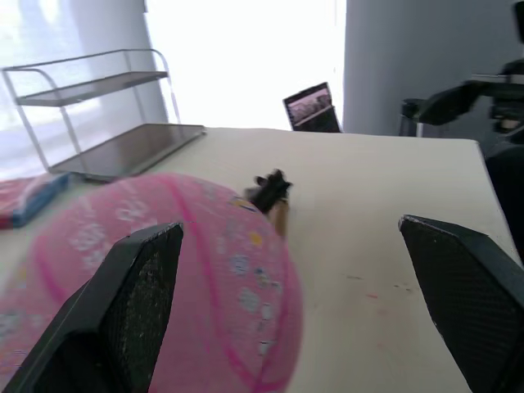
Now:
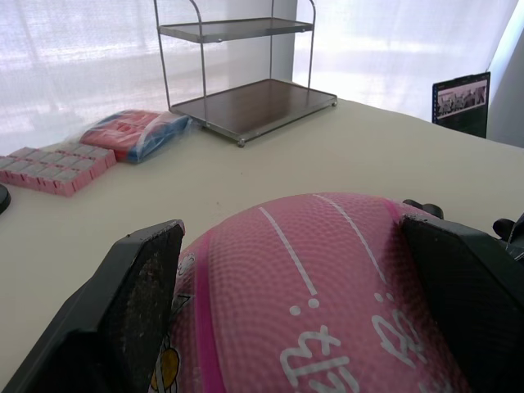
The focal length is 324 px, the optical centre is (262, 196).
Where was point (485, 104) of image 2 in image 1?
[331, 106]
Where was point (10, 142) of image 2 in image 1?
out of view
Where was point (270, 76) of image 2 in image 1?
[144, 122]
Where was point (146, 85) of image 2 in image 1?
[19, 155]
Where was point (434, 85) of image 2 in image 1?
[284, 100]
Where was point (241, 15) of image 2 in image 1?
[101, 74]
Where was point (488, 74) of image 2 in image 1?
[325, 83]
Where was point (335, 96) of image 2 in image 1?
[201, 126]
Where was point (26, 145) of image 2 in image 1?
out of view
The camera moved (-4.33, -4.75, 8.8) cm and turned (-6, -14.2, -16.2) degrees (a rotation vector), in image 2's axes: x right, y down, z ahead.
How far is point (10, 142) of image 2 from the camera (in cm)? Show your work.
Match in image 1: out of view, so can't triangulate
Depth ~ 57.6 cm
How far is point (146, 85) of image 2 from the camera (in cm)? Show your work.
Match in image 1: (19, 155)
Lens distortion: small
Without the rotation = (19, 155) rotated by (6, 14.2, 16.2) degrees = (144, 79)
Shift in y = 79 - 85 = -6 px, too small to triangulate
Depth ~ 71.4 cm
